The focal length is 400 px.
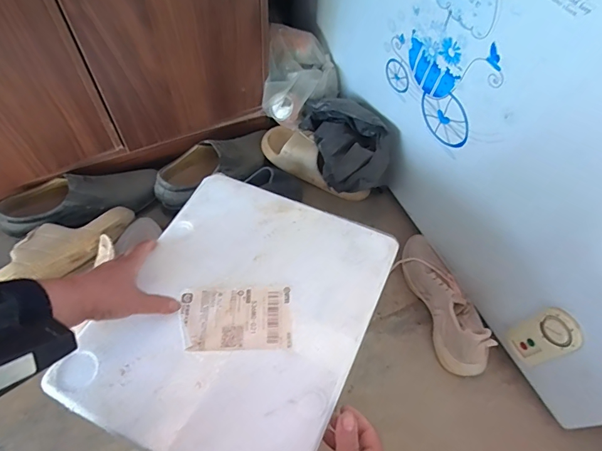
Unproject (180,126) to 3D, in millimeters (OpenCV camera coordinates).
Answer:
(-222, -184, 738)

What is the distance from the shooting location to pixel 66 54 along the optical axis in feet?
1.901

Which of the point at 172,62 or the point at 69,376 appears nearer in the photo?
the point at 69,376

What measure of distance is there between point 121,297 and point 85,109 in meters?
0.399

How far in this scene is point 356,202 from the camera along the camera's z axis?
810 millimetres

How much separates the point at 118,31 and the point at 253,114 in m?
0.296

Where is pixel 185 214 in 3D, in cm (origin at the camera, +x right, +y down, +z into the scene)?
(-15.2, -1.5, 52.7)

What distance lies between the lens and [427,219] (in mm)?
750

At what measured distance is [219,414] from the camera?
1.267ft

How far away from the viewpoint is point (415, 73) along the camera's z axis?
23.96 inches

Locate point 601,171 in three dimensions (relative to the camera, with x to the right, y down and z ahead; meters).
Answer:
(0.314, -0.057, 0.416)

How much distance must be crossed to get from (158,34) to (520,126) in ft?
1.698

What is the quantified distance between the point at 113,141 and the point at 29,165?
13.5cm

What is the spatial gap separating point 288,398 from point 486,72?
44.2 centimetres

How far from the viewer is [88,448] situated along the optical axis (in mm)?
565

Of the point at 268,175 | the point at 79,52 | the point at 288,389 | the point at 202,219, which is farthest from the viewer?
the point at 268,175

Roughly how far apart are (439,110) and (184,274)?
0.426m

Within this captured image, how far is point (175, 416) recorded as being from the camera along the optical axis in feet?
1.266

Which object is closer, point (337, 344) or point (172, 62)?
point (337, 344)

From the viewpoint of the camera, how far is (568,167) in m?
0.446

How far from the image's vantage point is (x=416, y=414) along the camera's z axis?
598 millimetres

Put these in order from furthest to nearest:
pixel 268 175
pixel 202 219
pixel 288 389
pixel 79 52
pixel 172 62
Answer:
pixel 268 175
pixel 172 62
pixel 79 52
pixel 202 219
pixel 288 389

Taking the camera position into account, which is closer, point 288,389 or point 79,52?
point 288,389
